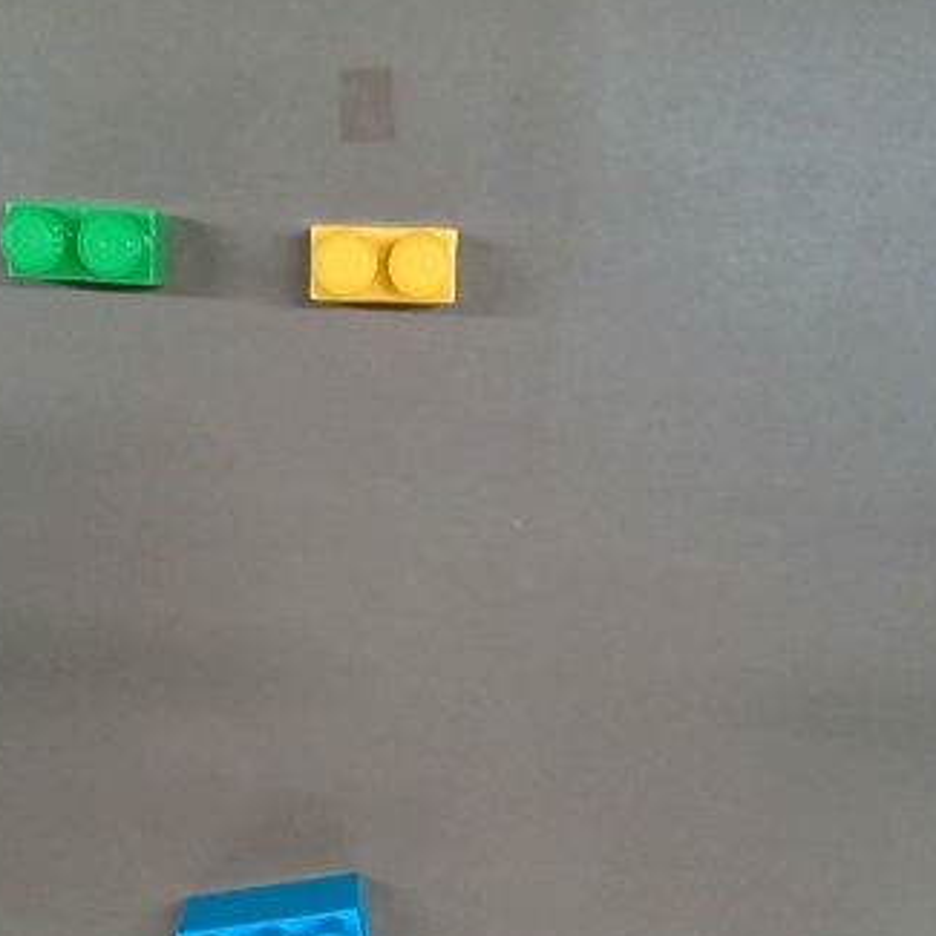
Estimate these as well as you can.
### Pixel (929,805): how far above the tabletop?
Its height is 0.0 centimeters.

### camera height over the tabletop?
It's 53.8 centimeters up.

